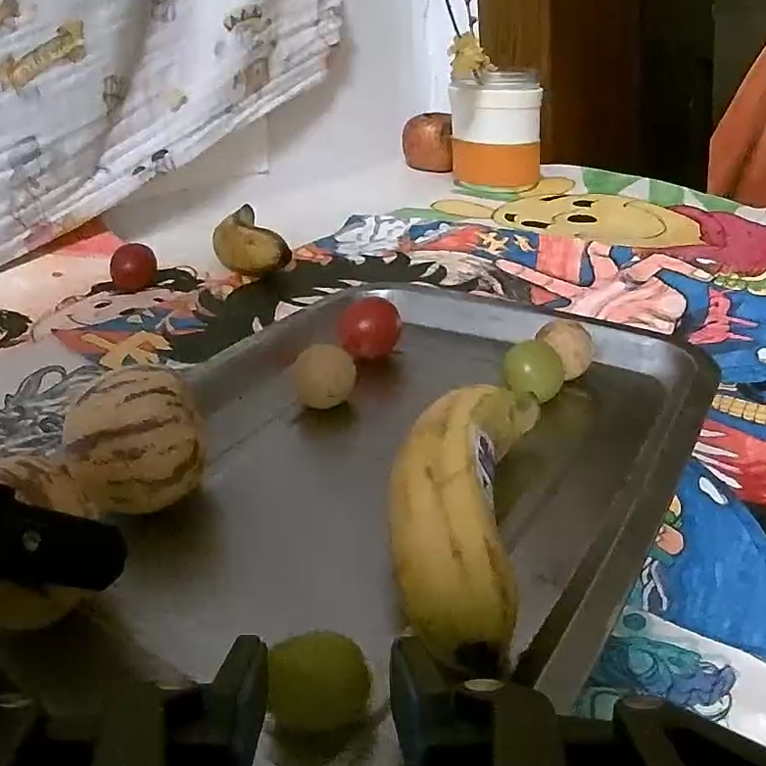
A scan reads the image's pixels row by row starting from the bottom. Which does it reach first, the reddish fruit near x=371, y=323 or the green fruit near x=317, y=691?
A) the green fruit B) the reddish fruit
A

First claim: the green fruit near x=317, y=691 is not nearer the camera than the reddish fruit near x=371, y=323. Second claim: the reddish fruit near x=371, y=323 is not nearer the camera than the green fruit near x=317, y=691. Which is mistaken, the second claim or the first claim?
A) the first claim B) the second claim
A

